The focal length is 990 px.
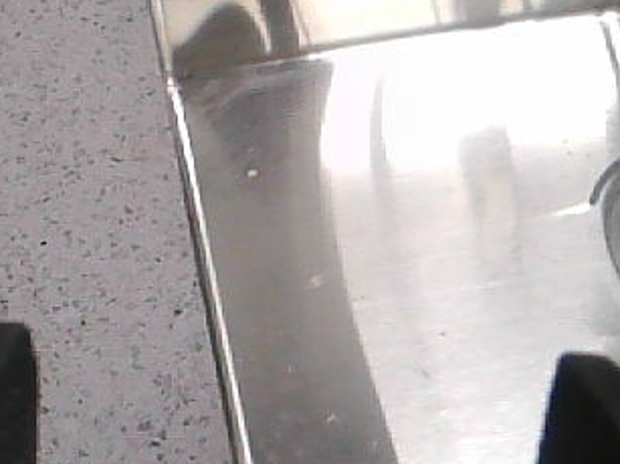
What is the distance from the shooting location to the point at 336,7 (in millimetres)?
582

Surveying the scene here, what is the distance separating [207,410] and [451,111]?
342 millimetres

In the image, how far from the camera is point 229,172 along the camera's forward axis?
0.573m

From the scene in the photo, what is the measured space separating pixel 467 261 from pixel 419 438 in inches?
4.06

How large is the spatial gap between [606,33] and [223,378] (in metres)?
0.416

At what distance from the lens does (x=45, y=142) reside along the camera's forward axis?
337 mm

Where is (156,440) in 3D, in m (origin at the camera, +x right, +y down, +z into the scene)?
(-0.046, 0.062, 0.304)

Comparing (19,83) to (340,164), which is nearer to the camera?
(19,83)

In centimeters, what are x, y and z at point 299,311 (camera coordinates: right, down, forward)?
(-0.6, 4.3, 54.5)

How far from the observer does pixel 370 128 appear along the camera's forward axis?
0.594 meters

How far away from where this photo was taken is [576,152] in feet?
1.973

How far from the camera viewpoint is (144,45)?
0.355m

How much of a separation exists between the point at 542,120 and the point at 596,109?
0.114 feet

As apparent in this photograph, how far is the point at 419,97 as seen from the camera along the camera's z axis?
605 millimetres

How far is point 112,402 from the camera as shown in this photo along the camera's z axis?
0.306m

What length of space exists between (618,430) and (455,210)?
0.486 meters

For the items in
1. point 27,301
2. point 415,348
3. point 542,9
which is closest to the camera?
point 27,301

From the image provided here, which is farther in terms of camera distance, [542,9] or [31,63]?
[542,9]

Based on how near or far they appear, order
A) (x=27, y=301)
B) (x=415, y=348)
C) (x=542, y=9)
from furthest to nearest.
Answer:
(x=542, y=9) → (x=415, y=348) → (x=27, y=301)

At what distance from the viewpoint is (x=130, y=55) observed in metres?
0.353

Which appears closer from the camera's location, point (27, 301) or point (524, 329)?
point (27, 301)

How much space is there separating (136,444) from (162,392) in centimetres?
1.7

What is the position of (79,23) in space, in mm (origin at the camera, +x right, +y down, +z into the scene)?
(-85, -77, 357)
